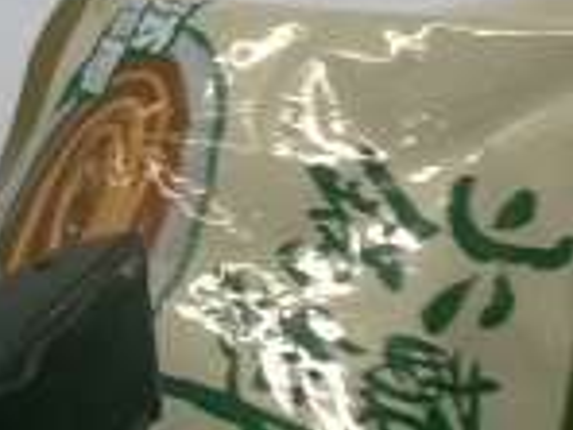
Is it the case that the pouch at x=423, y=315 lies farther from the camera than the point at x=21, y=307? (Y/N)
Y.
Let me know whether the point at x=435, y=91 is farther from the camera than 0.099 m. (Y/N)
Y.
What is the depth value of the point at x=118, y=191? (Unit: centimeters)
14.3 cm.
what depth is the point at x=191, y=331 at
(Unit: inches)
5.0 in.
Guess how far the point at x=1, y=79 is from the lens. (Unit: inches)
8.0 in.
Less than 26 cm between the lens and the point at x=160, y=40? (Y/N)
Y.
